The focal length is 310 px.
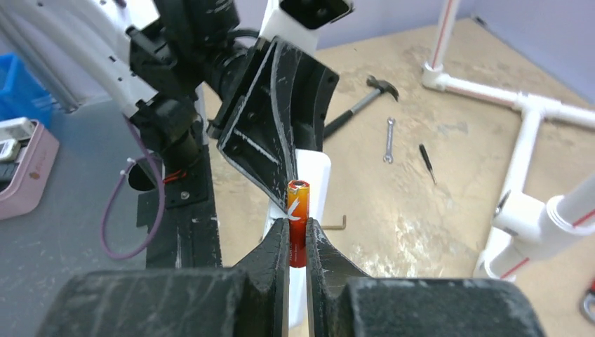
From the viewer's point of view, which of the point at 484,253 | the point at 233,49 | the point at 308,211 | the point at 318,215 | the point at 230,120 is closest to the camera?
the point at 308,211

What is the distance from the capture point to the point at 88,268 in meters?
0.439

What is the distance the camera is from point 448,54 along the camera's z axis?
0.691 metres

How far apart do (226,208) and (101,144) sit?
327 mm

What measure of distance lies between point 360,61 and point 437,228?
1.422 feet

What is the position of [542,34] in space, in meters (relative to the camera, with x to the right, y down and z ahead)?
(0.506, -0.293, 0.636)

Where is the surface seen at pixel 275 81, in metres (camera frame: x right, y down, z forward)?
(-0.020, -0.065, 0.218)

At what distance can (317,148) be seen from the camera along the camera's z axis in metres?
0.245

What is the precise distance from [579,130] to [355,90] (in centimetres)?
39.9

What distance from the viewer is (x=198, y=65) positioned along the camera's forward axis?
0.975ft

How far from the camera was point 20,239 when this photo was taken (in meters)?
0.480

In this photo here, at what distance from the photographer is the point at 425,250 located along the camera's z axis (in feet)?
1.357

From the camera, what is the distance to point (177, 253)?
44.2 cm

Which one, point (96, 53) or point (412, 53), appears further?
point (412, 53)

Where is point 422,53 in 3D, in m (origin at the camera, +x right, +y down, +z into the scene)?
(0.274, -0.276, 0.700)

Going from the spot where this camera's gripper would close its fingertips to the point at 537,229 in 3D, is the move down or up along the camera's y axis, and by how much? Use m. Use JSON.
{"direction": "down", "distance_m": 0.020}

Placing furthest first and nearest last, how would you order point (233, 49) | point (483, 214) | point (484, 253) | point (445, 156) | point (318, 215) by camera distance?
1. point (445, 156)
2. point (483, 214)
3. point (484, 253)
4. point (233, 49)
5. point (318, 215)

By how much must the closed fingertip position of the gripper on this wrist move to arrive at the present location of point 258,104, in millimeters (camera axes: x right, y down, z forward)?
(-33, -79, 89)

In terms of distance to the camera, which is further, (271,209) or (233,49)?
(233,49)

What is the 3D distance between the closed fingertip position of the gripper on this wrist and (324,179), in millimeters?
78

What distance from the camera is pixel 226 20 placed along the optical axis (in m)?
0.266

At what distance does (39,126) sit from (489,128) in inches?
32.56

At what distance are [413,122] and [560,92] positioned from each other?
301 mm

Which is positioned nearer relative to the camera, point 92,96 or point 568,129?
point 568,129

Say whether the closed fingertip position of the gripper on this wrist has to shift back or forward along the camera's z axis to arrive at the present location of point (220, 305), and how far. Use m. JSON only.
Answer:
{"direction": "back", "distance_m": 0.117}

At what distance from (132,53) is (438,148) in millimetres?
467

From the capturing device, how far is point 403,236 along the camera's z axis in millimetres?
429
